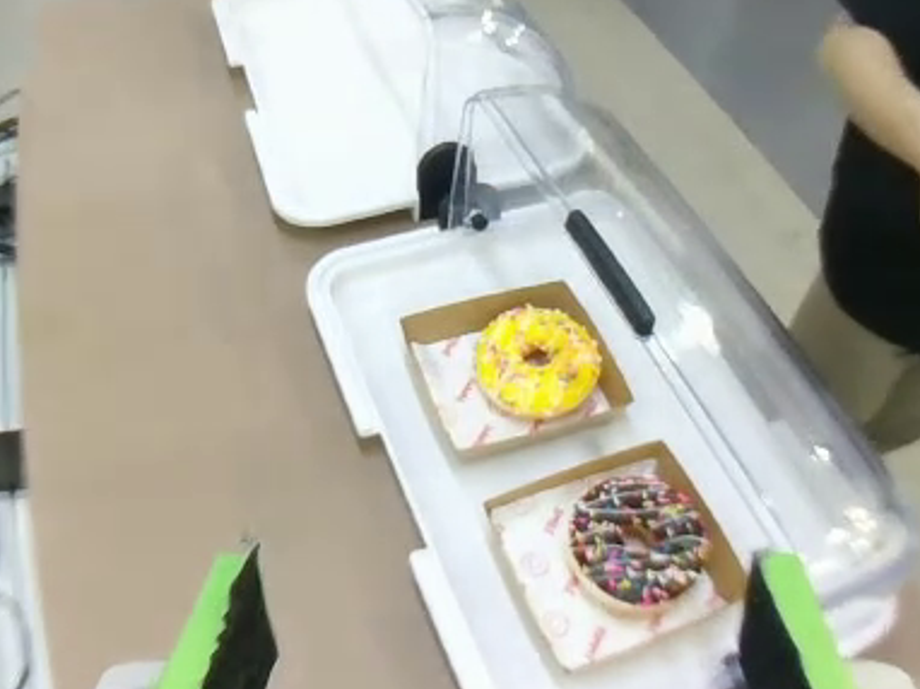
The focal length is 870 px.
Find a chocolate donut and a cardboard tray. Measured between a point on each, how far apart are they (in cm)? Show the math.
Chocolate donut: at (637, 533), depth ≈ 55.0 cm
Cardboard tray: at (458, 319), depth ≈ 68.2 cm
Offset across the image ≈ 18.2 cm
Depth offset = 68.2 − 55.0 = 13.2 cm
Straight-line distance = √(offset across the image² + depth offset²) = √(18.2² + 13.2²) = 22.5 cm
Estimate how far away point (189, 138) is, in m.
0.851
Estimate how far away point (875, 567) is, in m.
0.522
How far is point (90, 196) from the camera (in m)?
0.792
